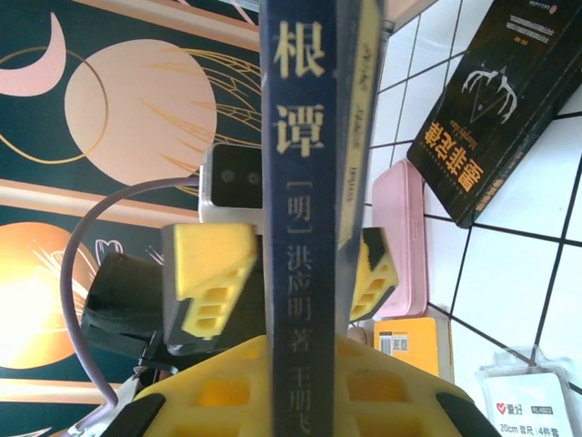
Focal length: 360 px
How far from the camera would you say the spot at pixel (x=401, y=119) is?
54.8 cm

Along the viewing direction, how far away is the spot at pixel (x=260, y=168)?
24.4 cm

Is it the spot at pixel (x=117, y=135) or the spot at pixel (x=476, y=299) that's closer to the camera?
the spot at pixel (x=476, y=299)

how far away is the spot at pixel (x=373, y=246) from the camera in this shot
17.8 cm

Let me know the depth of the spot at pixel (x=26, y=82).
58.9 cm

